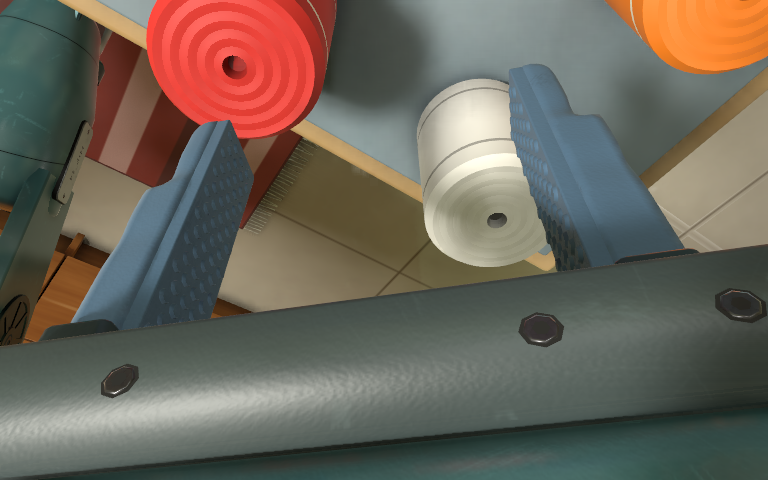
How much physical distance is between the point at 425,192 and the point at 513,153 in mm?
39

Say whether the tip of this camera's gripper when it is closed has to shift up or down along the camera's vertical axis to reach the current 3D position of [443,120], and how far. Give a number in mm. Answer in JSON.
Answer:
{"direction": "up", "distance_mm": 20}

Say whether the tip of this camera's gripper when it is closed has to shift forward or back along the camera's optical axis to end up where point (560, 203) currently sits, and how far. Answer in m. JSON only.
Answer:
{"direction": "back", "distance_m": 0.050}

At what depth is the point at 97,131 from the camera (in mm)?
1173

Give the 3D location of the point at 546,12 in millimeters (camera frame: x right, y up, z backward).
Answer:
(70, 98, -233)

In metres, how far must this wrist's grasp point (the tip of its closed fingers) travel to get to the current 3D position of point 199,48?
0.065

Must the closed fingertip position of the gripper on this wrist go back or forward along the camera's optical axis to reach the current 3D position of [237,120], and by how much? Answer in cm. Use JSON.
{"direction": "forward", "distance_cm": 3.7}

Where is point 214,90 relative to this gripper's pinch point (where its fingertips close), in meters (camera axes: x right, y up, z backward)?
(-0.053, 0.018, -0.030)

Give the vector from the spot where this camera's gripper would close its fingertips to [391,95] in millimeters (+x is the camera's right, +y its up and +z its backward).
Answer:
(7, 37, -108)

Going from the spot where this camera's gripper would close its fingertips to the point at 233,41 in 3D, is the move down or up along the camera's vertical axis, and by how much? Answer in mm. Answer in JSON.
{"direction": "up", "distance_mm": 31}

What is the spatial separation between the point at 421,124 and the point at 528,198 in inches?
2.82

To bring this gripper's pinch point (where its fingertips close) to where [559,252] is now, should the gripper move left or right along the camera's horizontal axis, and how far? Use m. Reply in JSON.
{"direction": "right", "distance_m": 0.037}

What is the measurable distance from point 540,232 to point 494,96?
0.207ft

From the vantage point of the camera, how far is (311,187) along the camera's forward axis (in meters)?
1.279

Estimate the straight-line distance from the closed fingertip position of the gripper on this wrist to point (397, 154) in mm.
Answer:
131

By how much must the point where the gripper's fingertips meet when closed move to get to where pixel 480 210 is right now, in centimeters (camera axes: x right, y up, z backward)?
(4.1, -2.0, -6.3)

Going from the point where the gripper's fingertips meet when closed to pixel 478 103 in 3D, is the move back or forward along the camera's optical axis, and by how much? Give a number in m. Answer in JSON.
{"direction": "forward", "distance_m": 0.081}

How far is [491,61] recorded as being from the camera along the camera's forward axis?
0.247 metres

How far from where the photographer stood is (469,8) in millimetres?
232

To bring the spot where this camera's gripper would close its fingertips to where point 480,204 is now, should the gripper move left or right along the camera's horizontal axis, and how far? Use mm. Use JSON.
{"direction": "right", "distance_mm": 41}
